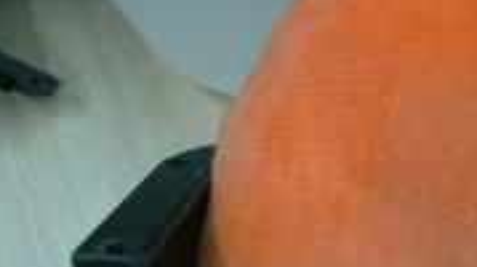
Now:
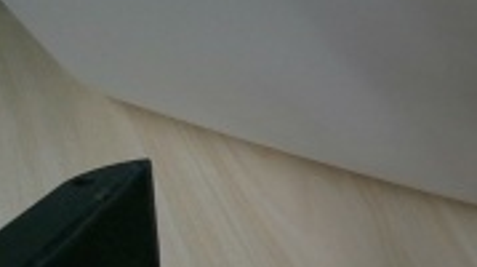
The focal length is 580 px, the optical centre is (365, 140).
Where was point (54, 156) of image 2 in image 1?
[150, 135]
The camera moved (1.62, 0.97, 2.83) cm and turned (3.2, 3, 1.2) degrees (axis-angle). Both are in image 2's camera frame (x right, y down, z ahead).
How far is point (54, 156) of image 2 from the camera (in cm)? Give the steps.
Match in image 1: (150, 135)
Lens distortion: small
With the camera's turn undone = (150, 135) rotated by (-3.2, -3, -1.2) degrees = (115, 173)
Disparity in x = 115 - 54 = 61 px
Pixels from centre = 115 - 365 = -250 px
Depth = (focal length × move right - pixels from centre × move ahead) / disparity = (580 × 1.62 - (-250) × 2.83) / 61 = (939.6 - (-707.5)) / 61 = 1647.1 / 61 = 27.0 cm
